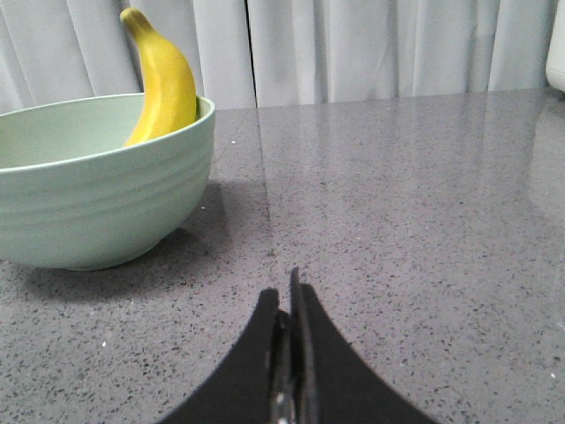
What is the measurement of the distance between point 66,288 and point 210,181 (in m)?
0.191

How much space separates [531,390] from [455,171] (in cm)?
26.1

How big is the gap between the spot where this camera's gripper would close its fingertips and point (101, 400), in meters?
0.137

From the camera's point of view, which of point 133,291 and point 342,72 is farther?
point 342,72

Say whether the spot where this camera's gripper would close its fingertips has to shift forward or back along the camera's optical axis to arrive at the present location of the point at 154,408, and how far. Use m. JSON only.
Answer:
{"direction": "forward", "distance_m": 0.081}

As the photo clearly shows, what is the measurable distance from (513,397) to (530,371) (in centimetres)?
1.9

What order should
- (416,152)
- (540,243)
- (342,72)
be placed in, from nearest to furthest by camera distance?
(540,243), (416,152), (342,72)

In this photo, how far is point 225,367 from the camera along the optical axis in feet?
0.252

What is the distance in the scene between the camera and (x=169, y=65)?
335 mm

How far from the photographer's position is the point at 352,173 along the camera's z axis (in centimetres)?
43.4

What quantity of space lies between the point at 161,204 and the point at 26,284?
117 mm

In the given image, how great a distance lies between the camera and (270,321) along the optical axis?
9.2 centimetres

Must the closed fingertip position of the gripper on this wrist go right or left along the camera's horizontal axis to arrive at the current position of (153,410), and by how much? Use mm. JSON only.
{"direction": "left", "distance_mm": 60}

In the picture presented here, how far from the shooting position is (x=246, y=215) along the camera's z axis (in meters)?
0.369

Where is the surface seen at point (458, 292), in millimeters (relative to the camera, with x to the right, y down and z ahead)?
(103, 53, 253)

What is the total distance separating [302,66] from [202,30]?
0.557 feet

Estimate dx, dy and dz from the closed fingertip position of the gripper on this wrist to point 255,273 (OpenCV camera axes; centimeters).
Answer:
(-1.9, 1.5, 17.1)

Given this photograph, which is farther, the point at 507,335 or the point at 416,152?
the point at 416,152

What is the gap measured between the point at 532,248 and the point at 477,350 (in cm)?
11.1

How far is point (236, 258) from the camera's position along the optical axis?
306 millimetres

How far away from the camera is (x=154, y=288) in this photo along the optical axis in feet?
0.924

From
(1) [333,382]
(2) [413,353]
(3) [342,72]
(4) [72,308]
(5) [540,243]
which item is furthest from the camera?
(3) [342,72]

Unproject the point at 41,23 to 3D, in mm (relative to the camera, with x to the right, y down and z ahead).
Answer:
(-389, -291, 715)

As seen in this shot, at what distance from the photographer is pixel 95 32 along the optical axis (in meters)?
0.711

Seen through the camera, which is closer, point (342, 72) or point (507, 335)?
point (507, 335)

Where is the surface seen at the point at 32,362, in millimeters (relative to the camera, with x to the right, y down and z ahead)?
(-130, 85, 231)

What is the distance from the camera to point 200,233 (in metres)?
0.345
